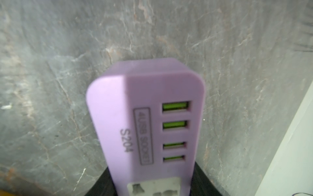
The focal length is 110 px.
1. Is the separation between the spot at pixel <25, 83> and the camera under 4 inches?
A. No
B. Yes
B. Yes
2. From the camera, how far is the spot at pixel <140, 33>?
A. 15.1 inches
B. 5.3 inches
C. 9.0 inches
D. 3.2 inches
D. 3.2 inches
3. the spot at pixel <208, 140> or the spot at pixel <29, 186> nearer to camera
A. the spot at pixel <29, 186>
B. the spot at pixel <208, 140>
A. the spot at pixel <29, 186>
